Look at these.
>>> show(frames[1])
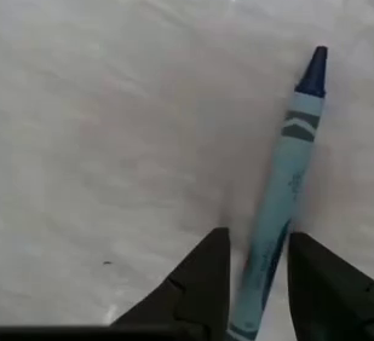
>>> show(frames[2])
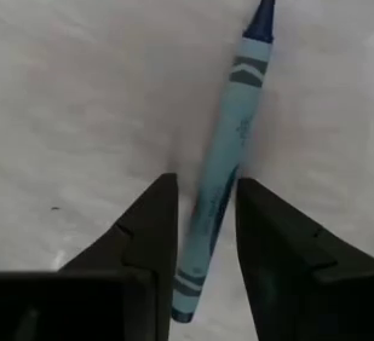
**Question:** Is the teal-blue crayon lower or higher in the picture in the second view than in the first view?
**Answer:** higher

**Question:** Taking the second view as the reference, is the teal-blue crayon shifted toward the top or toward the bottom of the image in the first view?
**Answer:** toward the bottom

